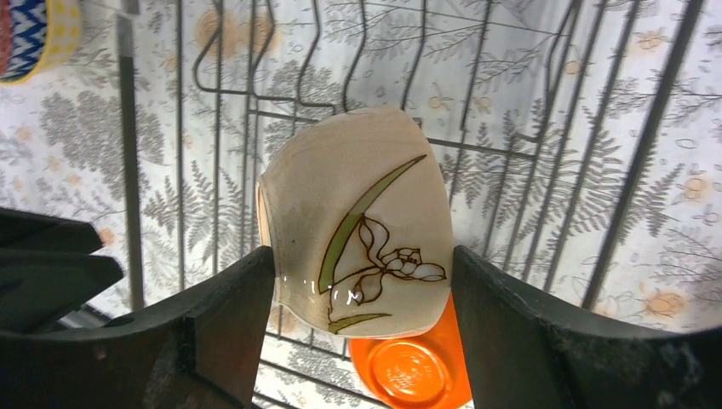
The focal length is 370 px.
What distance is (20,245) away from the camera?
15.8cm

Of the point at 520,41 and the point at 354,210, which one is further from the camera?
the point at 520,41

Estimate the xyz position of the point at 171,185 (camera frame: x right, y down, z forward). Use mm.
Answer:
(-184, -22, 349)

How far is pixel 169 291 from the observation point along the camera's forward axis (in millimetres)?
385

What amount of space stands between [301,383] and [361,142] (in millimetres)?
302

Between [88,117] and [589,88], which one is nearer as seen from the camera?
[589,88]

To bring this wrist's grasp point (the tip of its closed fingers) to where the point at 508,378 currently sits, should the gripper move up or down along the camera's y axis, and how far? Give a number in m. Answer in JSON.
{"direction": "down", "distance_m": 0.023}

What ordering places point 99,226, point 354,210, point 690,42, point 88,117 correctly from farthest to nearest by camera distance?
point 99,226, point 88,117, point 690,42, point 354,210

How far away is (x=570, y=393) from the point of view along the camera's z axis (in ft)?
0.204

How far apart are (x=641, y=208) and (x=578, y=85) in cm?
9.1

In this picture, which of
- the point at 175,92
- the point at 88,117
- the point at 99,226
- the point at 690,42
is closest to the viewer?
the point at 690,42

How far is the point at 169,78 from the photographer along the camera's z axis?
1.051 ft

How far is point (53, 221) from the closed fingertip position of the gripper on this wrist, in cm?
14.3

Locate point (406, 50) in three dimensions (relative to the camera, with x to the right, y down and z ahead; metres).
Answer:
(0.030, -0.111, 0.259)

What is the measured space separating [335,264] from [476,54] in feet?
0.616

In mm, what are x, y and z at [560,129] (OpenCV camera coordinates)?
(131, -53, 243)

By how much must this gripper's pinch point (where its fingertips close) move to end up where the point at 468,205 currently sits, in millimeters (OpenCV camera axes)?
(78, -20, 124)

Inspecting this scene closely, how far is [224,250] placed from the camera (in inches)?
13.75

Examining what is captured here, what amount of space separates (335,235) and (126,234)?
1.128 feet

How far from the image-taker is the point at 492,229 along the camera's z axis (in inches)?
10.73

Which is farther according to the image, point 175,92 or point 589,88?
point 175,92

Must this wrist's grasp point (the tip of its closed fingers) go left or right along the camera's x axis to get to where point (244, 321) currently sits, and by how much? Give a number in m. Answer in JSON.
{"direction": "left", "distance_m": 0.035}

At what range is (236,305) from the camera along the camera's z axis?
103 millimetres

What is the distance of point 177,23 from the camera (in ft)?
0.999

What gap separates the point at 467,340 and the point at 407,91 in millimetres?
192

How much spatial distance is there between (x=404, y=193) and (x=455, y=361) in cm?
13.6

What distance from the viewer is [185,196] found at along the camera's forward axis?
13.67 inches
